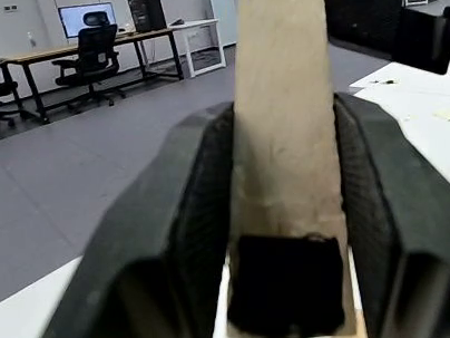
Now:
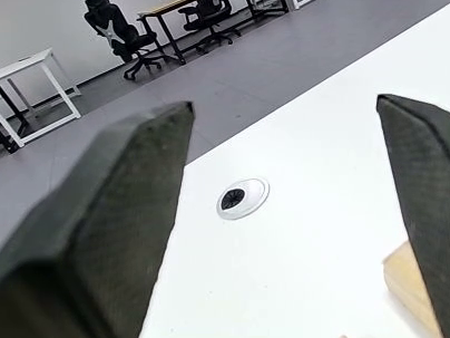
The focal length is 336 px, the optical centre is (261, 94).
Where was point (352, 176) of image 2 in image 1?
hidden
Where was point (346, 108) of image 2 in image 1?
hidden
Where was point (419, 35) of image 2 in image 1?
hidden
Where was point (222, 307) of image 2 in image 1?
out of view
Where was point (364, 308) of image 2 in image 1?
out of view
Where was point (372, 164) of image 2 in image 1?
hidden
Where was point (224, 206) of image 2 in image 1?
out of view
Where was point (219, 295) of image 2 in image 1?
out of view
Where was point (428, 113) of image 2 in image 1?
on the gripper
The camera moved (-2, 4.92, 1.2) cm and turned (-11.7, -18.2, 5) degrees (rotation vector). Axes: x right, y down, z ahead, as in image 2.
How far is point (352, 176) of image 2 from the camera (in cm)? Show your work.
Match in image 1: hidden, so can't triangulate
Estimated depth ≈ 34.9 cm
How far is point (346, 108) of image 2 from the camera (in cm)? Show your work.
Match in image 1: hidden, so can't triangulate
Estimated depth ≈ 47.4 cm
